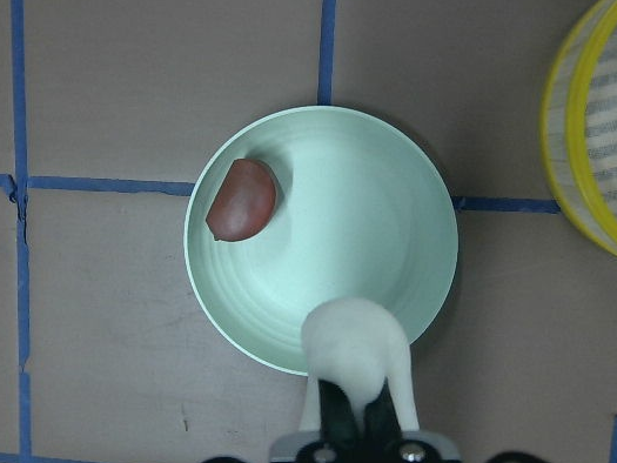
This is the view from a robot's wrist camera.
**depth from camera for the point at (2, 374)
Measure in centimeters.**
45.5 centimeters

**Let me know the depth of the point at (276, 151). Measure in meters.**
0.402 meters

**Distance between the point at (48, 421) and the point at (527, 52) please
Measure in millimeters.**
476 millimeters

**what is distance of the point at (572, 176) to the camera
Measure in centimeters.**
34.9 centimeters

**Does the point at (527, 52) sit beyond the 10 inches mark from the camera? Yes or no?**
Yes

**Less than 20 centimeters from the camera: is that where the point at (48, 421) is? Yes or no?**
No

